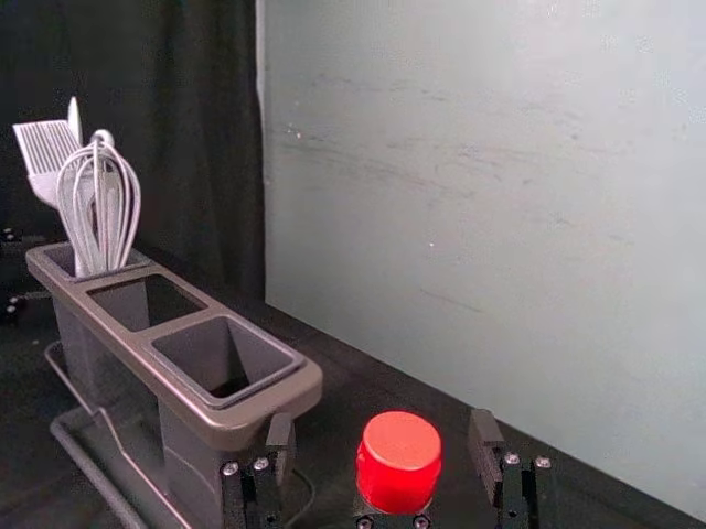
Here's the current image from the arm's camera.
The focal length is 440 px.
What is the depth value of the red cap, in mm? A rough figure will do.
It's about 148 millimetres away.
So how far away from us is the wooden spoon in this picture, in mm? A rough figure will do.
This image doesn't seem to have a wooden spoon in it.
